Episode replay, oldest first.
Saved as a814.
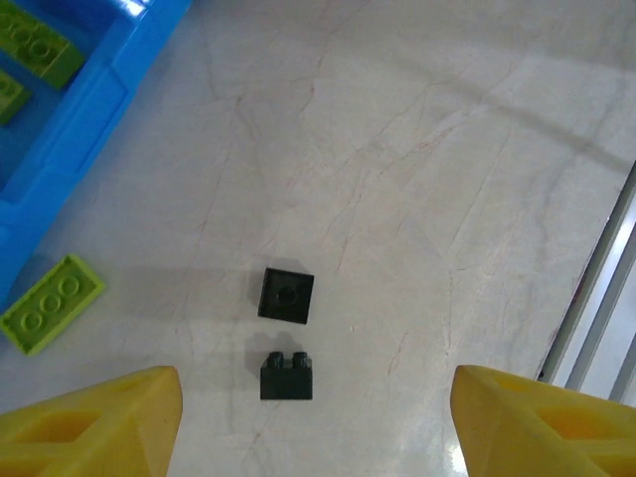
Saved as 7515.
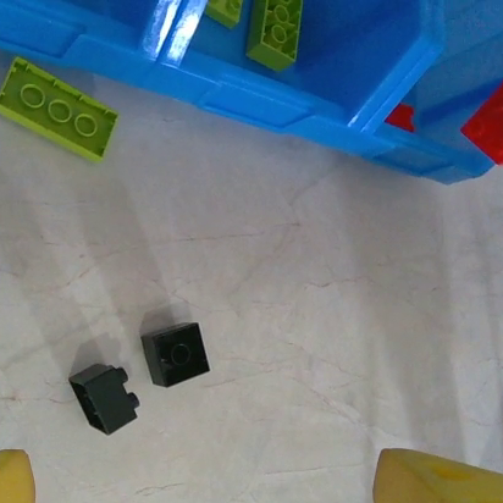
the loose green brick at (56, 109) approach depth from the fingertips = 22 centimetres
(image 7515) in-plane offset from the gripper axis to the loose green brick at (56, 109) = 8 centimetres left, 5 centimetres up
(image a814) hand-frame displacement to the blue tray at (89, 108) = 14 centimetres left, 4 centimetres up, 18 centimetres forward
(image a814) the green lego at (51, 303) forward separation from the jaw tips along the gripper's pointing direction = 15 centimetres
